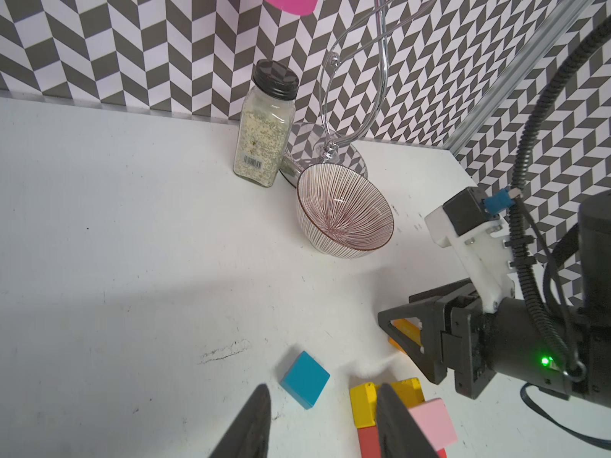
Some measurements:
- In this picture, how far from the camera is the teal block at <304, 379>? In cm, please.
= 20
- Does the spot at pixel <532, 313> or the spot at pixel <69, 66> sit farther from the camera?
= spot at pixel <69, 66>
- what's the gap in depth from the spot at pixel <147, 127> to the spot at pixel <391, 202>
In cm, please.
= 10
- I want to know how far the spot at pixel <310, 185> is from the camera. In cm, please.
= 30
